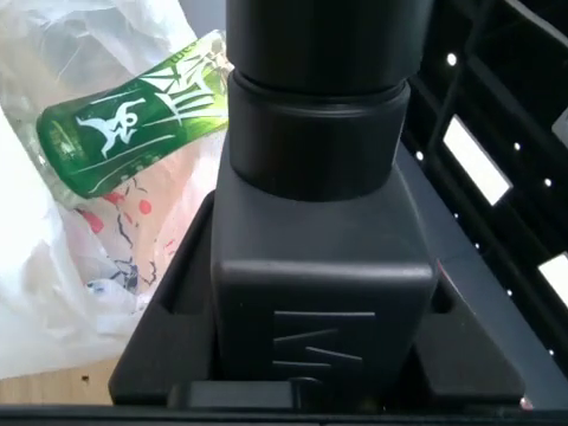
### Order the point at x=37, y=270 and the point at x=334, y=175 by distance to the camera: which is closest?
the point at x=334, y=175

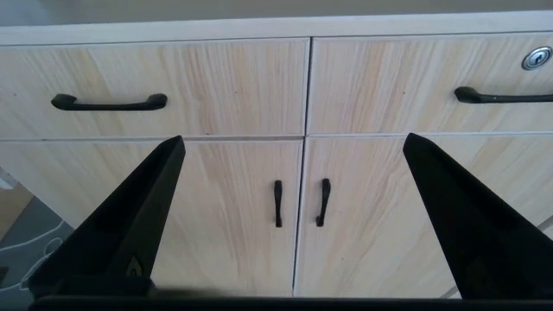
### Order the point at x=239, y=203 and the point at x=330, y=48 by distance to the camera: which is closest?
the point at x=330, y=48

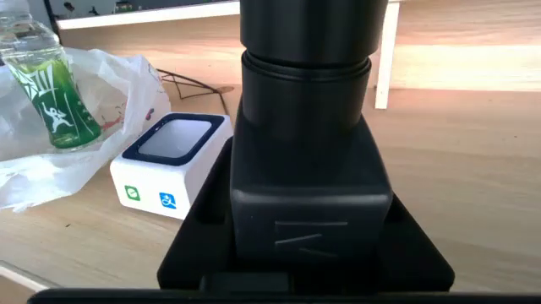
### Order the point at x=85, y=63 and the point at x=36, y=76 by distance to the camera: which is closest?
the point at x=36, y=76

